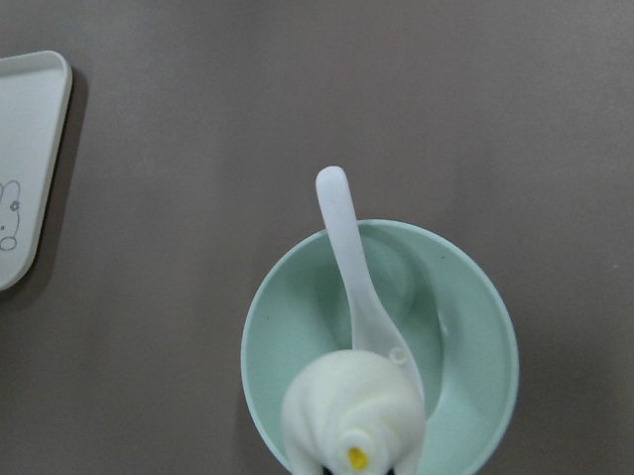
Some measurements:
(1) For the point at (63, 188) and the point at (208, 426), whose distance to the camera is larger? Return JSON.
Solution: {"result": "point at (63, 188)"}
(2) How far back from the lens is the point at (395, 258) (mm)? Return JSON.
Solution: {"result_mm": 255}
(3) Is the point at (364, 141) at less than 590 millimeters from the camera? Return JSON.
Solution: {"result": true}
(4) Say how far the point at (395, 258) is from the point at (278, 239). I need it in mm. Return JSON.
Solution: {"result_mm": 91}
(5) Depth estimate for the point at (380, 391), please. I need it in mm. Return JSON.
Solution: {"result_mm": 152}
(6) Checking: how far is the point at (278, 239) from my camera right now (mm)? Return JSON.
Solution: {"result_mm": 313}
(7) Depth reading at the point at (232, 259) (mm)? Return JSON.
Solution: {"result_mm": 319}
